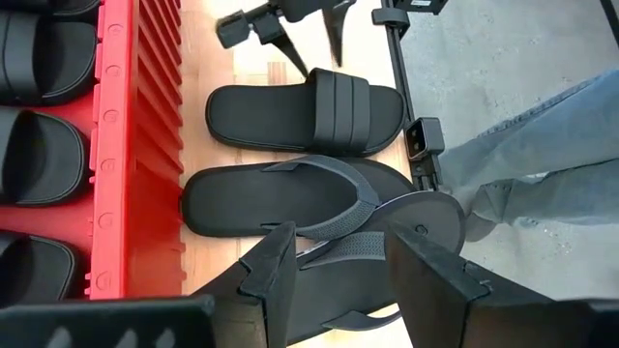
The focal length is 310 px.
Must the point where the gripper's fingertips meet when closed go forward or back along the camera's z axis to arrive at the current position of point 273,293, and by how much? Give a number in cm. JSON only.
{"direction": "back", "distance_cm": 4.3}

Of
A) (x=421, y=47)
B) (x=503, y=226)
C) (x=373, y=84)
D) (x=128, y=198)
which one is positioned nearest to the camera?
(x=128, y=198)

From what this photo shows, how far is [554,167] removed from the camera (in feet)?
2.793

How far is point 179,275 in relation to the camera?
12.86 inches

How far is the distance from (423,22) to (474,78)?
1.322 ft

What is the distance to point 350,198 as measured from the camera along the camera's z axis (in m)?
0.381

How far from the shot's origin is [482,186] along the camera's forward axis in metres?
1.205

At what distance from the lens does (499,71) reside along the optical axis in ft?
5.323

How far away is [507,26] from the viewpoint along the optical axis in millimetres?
1723

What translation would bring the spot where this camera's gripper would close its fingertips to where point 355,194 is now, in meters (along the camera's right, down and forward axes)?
(0.042, 0.002, 0.270)

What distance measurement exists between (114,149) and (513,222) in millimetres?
1267

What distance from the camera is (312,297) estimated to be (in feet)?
1.116

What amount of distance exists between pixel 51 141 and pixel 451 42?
1774 millimetres

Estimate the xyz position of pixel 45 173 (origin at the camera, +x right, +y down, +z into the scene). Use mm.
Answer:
(-298, -4, 346)

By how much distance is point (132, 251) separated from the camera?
187 mm

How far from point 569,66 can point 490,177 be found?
46.73 inches

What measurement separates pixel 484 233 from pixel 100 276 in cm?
140.7

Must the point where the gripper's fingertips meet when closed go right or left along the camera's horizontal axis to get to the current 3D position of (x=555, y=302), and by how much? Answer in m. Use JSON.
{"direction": "right", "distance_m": 0.023}

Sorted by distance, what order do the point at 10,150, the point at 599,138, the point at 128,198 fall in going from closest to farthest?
1. the point at 128,198
2. the point at 10,150
3. the point at 599,138

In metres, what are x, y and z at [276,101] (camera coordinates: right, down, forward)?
(-0.047, -0.099, 0.406)

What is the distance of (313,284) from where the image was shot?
34.2cm

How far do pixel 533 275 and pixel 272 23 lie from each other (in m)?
1.492

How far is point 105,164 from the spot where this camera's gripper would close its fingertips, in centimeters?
15.3

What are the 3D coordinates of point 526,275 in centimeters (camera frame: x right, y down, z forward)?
(89.9, 40.9, 129.6)

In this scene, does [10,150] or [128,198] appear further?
[10,150]

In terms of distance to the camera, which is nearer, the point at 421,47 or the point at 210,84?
the point at 210,84

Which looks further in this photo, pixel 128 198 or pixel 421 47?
pixel 421 47
